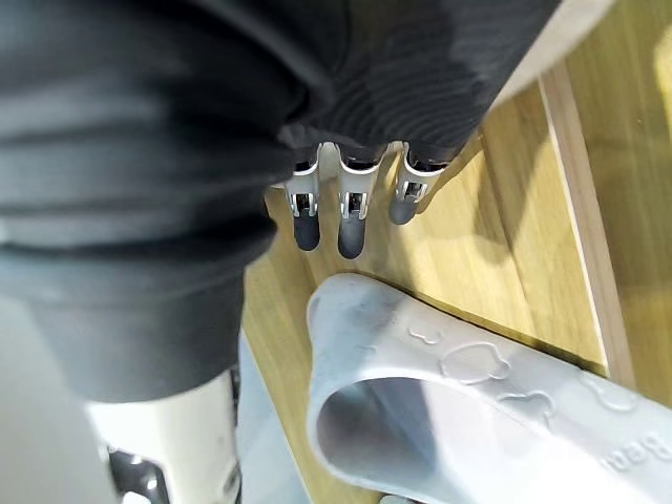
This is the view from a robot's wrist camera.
Would you say the point at column 195, row 348 or the point at column 525, row 175 is farther from the camera? Answer: point at column 525, row 175
farther from camera: the point at column 358, row 470 or the point at column 478, row 135? Answer: point at column 358, row 470
What's the depth of the point at column 237, row 108 in this frame (metres)? Roughly is fine. Answer: 0.05
How far does the point at column 504, row 383 lie from the point of view of this shot (metres)? Roughly is fine. Answer: 0.12
The point at column 478, row 135 to the point at column 358, row 470, how far (metres)? Roughly is fine. Answer: 0.18
The point at column 497, row 401 is less than 0.2 m from camera, true? Yes or no? Answer: Yes.
